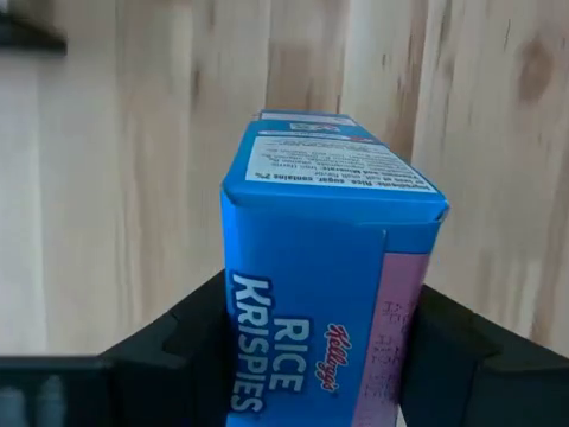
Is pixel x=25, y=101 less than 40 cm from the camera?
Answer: yes
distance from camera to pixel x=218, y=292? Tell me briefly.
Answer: The z-distance from the camera to pixel x=218, y=292 is 8.4 cm.
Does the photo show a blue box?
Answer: yes
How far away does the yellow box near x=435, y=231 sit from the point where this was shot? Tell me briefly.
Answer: This photo doesn't show any yellow box.
